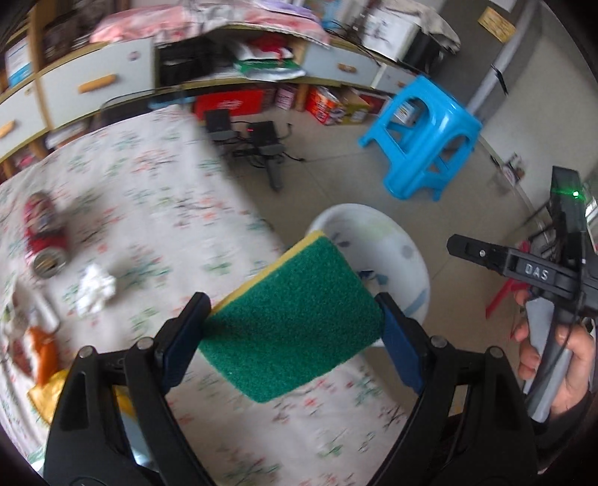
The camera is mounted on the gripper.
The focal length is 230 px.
What's the distance to the surface at <193, 156> from the camera position? Its depth is about 259 millimetres.
Tell me the distance from the viewpoint to the surface at <283, 315>. 92 millimetres, roughly.
What's the depth to the surface at <477, 205>? Close to 1126 millimetres.
Which of the surface at <179, 113> and the surface at <147, 307> is at the front, depth-wise? The surface at <147, 307> is nearer the lens.
What's the camera's distance to the surface at <309, 173>? It's roughly 780 millimetres from the lens.
Give an estimate of the distance between the surface at <147, 307> and the surface at <179, 113>. About 296 millimetres.
From where this photo was taken, how far away is the surface at <150, 149>? It's roughly 247 millimetres from the lens.
